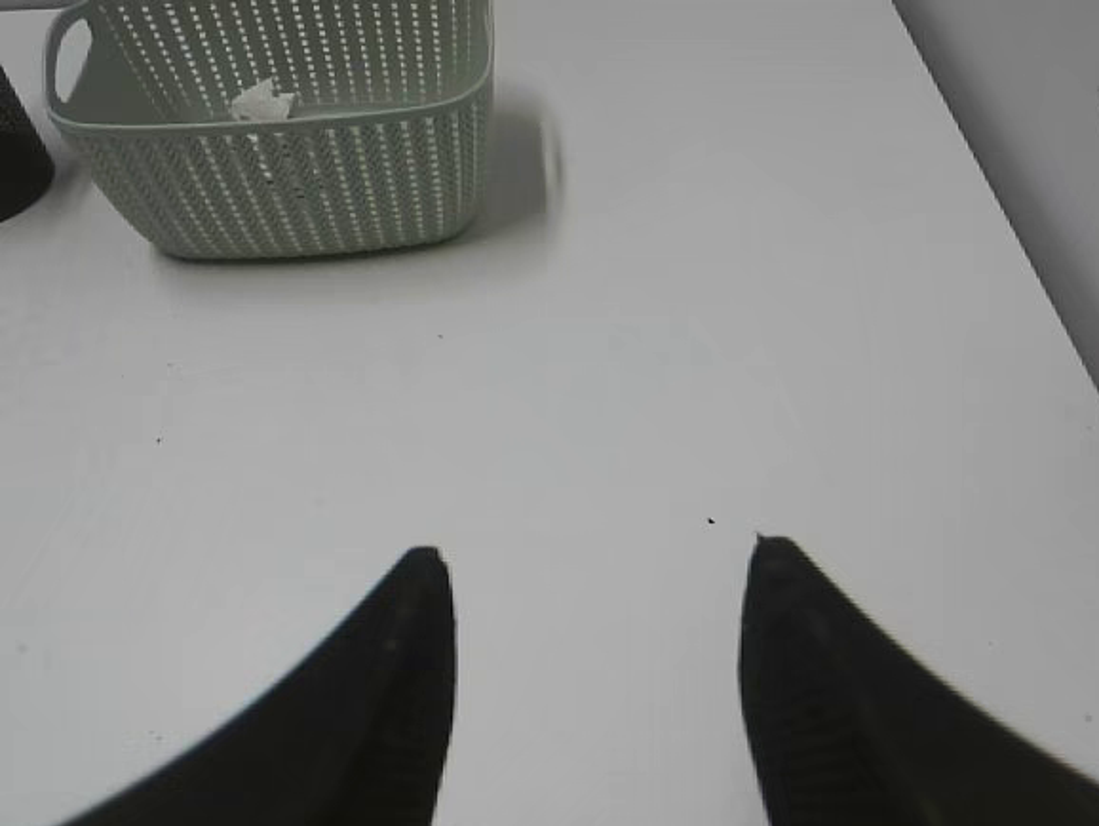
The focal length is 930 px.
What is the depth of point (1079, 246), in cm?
48.9
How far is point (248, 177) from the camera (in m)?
0.429
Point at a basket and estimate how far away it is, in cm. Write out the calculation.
Location: (286, 172)
Edge pixels: (56, 131), (491, 131)
Span in the image = 491 - 56 = 435 px
Actual span ≈ 19.1 cm
Depth = focal length × actual span / span in the image = 930 × 19.1 / 435 = 40.8 cm
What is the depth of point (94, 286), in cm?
47.4
